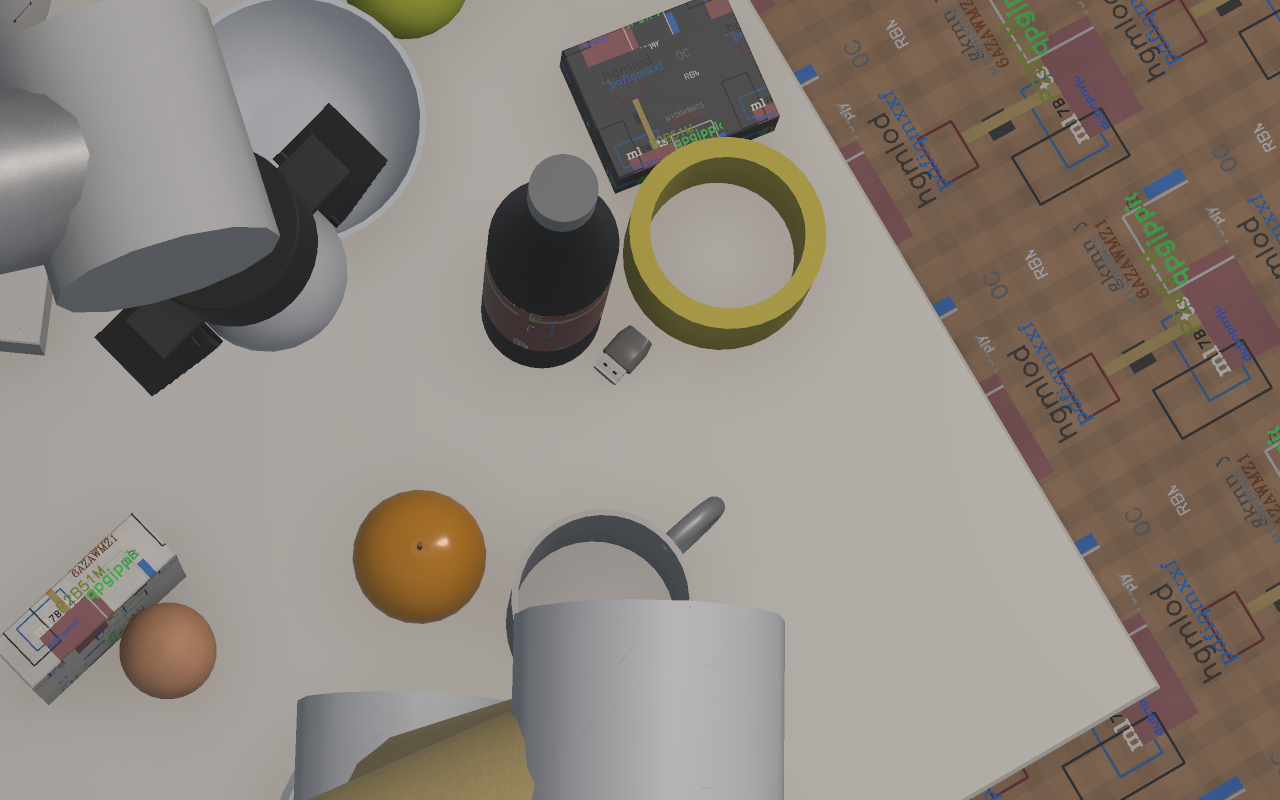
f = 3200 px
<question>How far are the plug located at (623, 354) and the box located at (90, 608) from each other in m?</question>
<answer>About 0.29 m.</answer>
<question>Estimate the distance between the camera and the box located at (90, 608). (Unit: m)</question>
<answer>About 1.47 m.</answer>
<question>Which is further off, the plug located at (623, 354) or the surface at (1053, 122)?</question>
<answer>The surface at (1053, 122).</answer>
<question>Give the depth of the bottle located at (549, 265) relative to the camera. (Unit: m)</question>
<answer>About 1.42 m.</answer>
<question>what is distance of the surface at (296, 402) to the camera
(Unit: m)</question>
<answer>About 1.57 m.</answer>
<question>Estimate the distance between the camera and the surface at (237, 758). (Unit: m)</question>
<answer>About 1.54 m.</answer>
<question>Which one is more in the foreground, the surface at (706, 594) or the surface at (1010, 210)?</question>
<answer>The surface at (706, 594).</answer>
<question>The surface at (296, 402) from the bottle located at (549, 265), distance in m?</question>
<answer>About 0.21 m.</answer>
